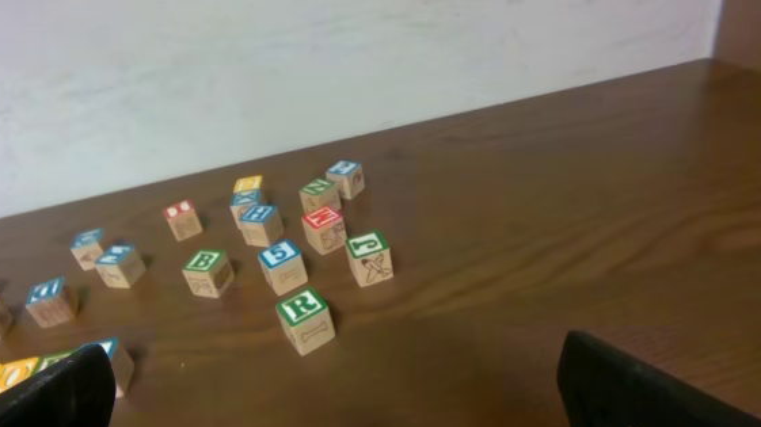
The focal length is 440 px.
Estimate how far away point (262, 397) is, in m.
0.291
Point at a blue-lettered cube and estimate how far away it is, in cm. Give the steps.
Position in the image: (282, 265)
Edges: (265, 275), (301, 258)
Apparent span = sqrt((301 - 265)**2 + (275 - 258)**2) = 40 px
Real span ~ 3.2 cm
Distance = focal length * real span / apparent span = 440 * 3.2 / 40 = 35.2 cm
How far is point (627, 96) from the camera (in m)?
0.551
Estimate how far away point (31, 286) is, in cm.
46.6
